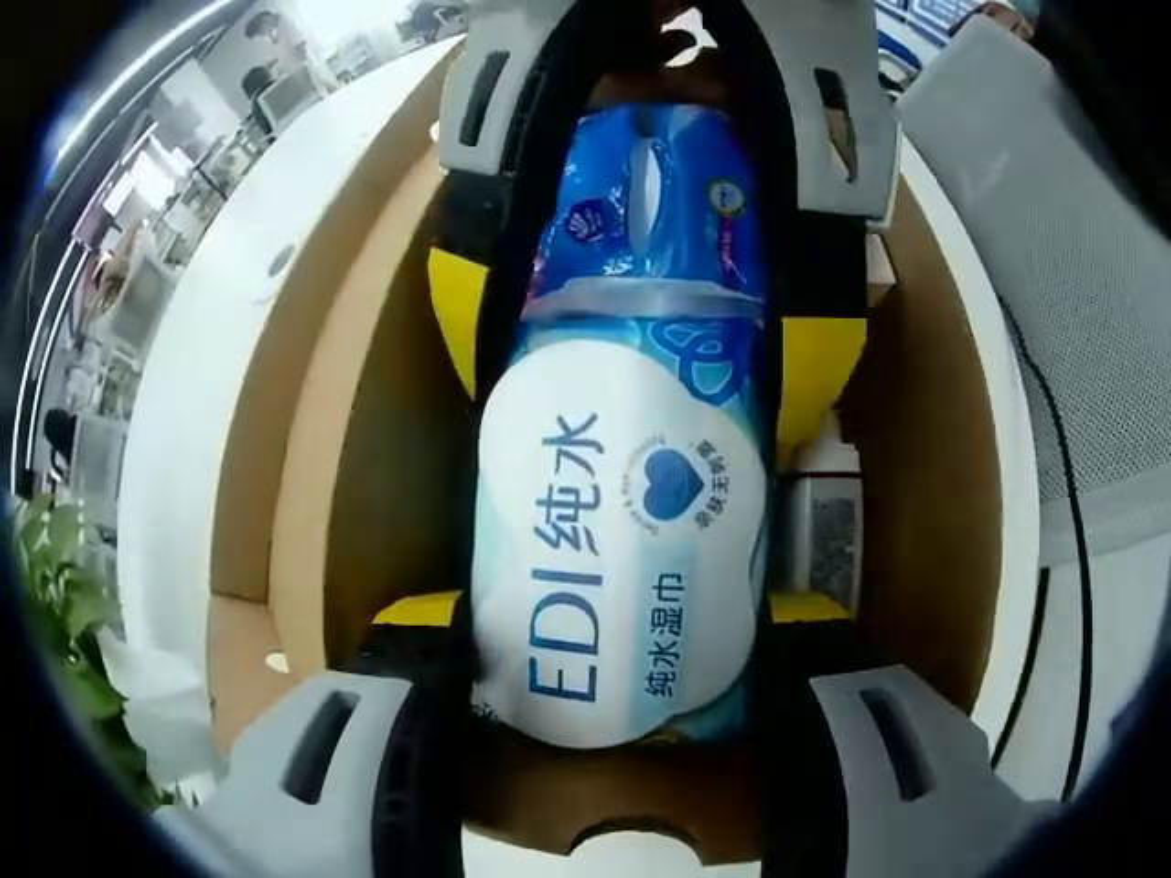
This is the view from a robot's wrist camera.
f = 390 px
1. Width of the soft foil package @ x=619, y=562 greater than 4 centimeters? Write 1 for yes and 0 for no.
1
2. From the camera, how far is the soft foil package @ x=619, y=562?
3.4 inches
